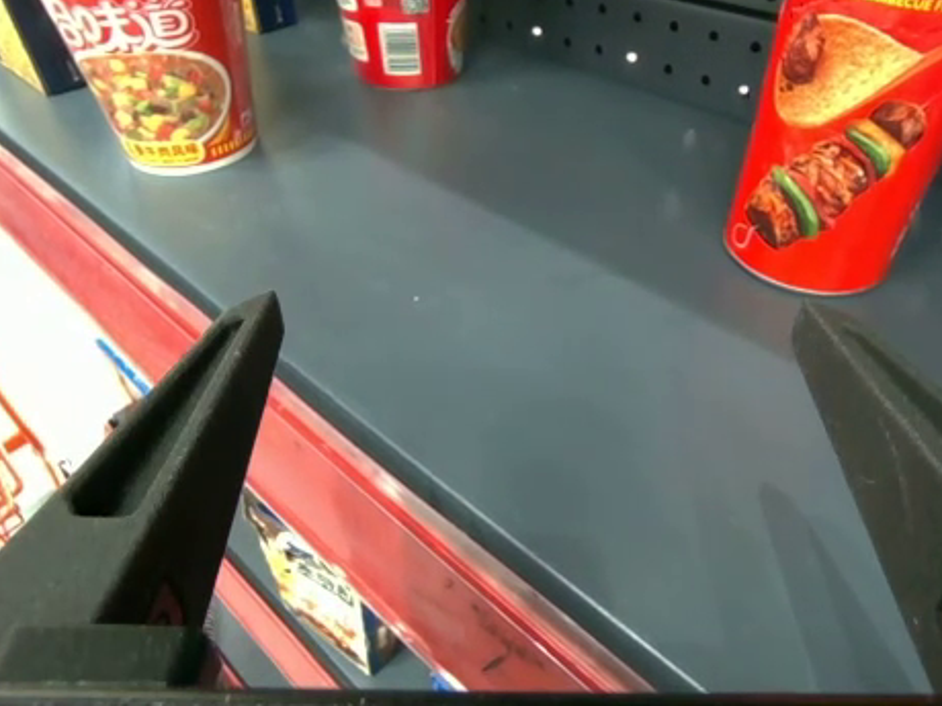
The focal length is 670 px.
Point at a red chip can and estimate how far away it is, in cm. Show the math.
Location: (150, 21)
Edges: (84, 75), (245, 55)
Apparent size = √((245 - 84)² + (75 - 55)²) = 162 px
Real size ≈ 6.7 cm
Depth = focal length × real size / apparent size = 670 × 6.7 / 162 = 27.7 cm
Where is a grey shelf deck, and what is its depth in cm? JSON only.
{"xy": [535, 346], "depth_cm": 22.5}
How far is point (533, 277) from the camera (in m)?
0.251
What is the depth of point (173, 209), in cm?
28.8
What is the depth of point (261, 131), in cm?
33.4
